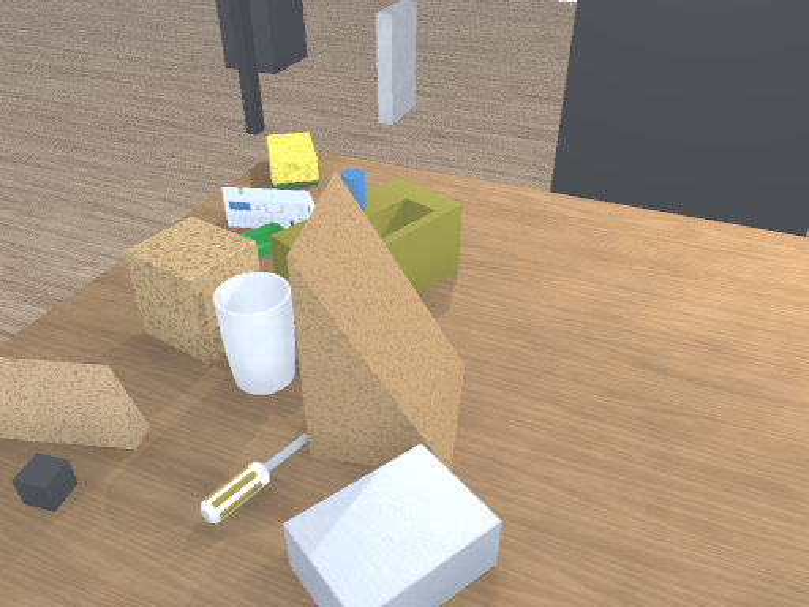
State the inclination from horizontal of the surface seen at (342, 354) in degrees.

90 deg

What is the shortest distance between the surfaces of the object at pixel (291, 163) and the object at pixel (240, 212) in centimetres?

6cm

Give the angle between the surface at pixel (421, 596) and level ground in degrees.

90 deg

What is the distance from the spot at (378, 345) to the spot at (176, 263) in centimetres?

20cm

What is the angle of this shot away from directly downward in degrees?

54 deg

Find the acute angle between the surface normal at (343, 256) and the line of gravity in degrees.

59 deg

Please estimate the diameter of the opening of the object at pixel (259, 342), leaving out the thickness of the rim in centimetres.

5cm

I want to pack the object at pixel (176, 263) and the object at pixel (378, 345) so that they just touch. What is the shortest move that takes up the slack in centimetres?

9cm

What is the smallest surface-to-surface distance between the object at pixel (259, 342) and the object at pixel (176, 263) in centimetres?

2cm

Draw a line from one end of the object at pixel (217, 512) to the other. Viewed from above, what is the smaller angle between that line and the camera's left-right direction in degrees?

50 deg

